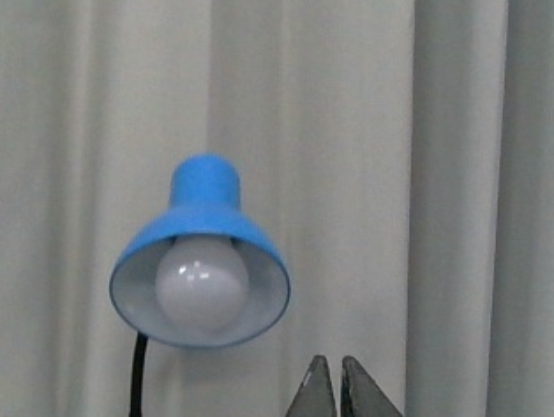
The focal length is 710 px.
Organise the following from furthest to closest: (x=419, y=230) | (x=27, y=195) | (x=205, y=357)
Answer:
(x=419, y=230) > (x=205, y=357) > (x=27, y=195)

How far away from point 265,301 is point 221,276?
0.046 meters

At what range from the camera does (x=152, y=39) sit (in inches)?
23.21

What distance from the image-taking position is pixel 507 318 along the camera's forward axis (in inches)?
28.85

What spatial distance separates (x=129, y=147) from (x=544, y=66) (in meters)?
0.412

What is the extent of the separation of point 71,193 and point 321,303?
0.253 meters

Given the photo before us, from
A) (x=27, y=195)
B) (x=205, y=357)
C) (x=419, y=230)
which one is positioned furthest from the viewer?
(x=419, y=230)

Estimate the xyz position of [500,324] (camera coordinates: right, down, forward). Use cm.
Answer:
(23.1, 12.0, 73.3)

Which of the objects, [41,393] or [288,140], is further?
[288,140]

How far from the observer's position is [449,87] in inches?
26.71

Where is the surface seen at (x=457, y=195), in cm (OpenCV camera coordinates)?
(17.5, -1.3, 68.6)

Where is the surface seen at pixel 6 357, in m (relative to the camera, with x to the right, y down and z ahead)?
(-0.228, 0.126, 0.583)

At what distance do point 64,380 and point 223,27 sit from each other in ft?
1.132

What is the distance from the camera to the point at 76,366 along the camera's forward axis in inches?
24.57

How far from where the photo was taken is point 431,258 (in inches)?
27.50

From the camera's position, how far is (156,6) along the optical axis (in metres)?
0.587

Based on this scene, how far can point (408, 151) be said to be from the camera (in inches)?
25.77

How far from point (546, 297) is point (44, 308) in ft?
1.600

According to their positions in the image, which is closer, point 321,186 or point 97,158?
point 97,158

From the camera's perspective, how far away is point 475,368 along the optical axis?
70.5 cm

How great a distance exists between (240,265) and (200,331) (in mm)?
68

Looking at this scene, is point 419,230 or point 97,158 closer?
point 97,158

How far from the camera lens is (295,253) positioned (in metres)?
0.666
